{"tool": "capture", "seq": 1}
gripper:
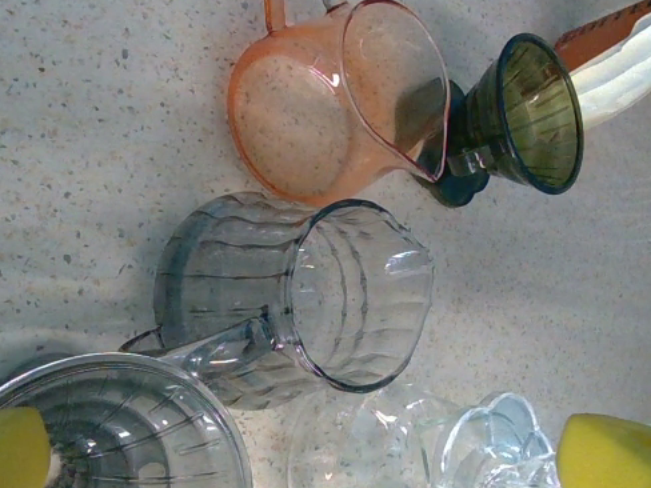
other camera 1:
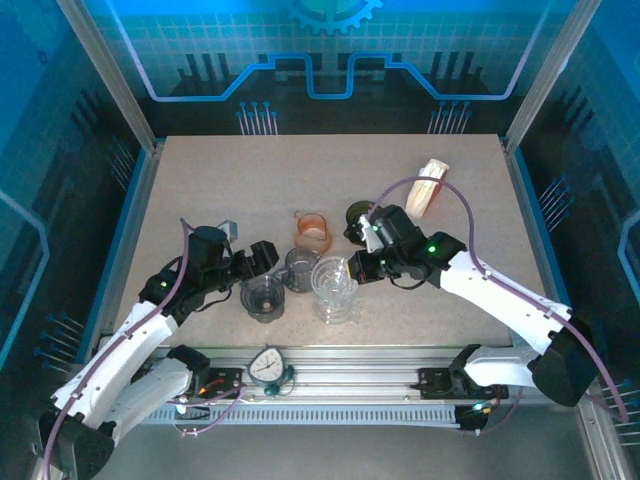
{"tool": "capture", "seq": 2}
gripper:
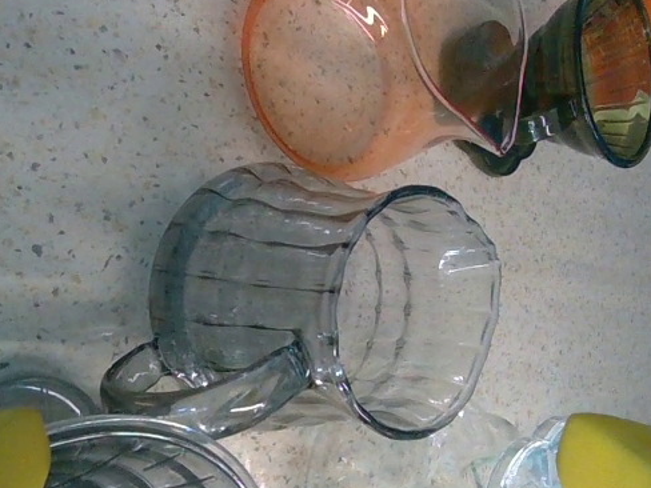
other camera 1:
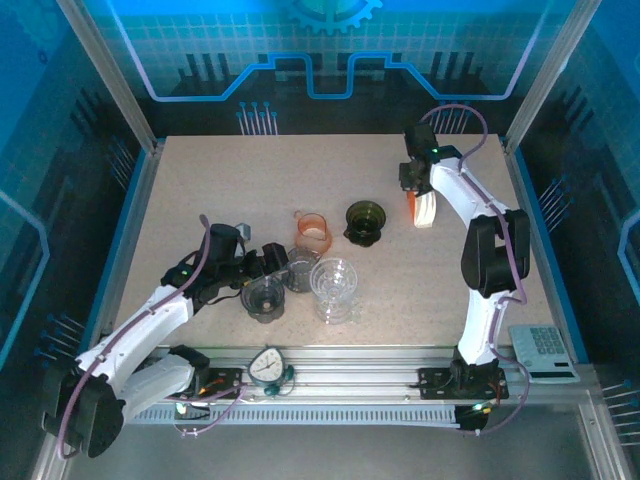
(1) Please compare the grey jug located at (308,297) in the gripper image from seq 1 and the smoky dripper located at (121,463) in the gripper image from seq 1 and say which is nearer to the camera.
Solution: the smoky dripper
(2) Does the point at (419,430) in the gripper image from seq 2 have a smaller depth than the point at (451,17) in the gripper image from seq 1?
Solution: yes
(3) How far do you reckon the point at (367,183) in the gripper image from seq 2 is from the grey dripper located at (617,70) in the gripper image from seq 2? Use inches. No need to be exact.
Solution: 7 in
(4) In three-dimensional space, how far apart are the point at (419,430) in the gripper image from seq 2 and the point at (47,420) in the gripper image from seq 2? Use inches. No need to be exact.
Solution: 5 in
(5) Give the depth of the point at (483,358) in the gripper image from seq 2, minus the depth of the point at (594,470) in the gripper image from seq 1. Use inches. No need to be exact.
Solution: 4 in
